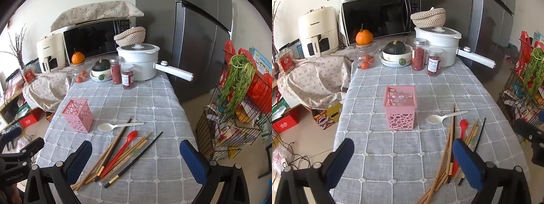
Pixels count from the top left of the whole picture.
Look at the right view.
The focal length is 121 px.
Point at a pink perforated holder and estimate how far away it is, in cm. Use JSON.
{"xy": [400, 107], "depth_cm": 26.2}
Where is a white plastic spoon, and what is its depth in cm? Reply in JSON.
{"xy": [444, 117], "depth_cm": 34.3}
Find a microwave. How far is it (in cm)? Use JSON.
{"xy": [380, 15], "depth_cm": 49.2}
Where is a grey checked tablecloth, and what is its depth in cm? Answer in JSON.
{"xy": [388, 164], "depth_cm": 26.2}
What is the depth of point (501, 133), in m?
0.289
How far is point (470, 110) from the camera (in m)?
0.368
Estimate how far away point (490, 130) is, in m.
0.305
